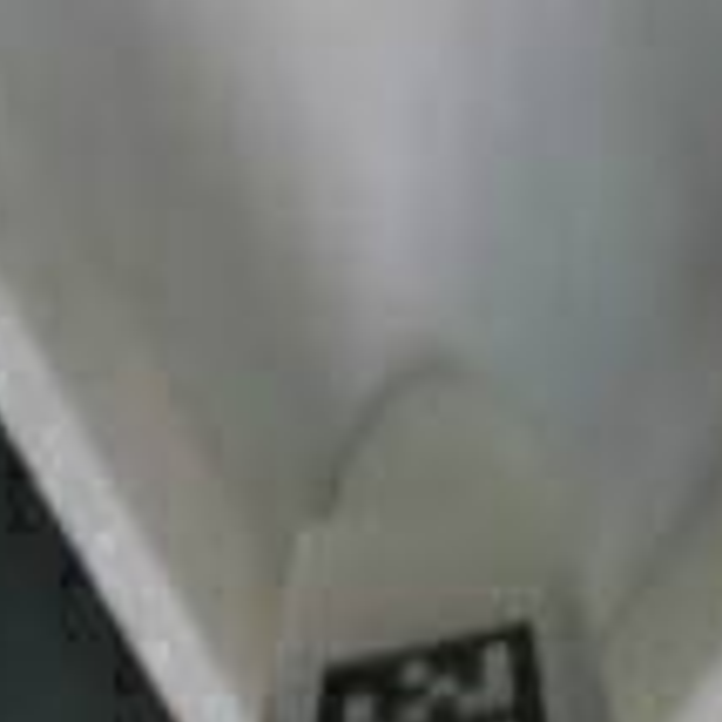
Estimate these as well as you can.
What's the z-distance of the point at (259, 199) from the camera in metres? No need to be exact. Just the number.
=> 0.15
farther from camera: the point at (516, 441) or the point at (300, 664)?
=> point at (516, 441)
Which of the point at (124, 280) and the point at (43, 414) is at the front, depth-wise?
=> point at (43, 414)
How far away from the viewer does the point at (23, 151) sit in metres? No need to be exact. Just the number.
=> 0.15
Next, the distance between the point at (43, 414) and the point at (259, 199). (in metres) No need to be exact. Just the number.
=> 0.03
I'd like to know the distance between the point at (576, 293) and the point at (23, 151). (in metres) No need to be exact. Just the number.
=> 0.07
